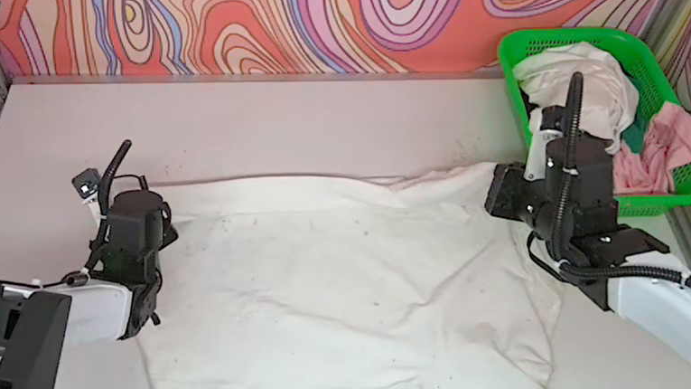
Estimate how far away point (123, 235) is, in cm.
74.9
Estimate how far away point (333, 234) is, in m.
1.02
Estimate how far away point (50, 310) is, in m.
0.50
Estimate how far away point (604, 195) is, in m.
0.68
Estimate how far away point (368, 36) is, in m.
1.23
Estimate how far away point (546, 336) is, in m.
0.91
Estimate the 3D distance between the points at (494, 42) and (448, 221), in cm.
35.6
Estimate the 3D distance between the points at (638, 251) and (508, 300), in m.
0.34
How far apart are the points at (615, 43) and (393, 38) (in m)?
0.40
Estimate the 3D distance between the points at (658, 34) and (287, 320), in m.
0.84
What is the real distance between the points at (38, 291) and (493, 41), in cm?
92.5
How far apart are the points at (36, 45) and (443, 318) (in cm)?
85.7
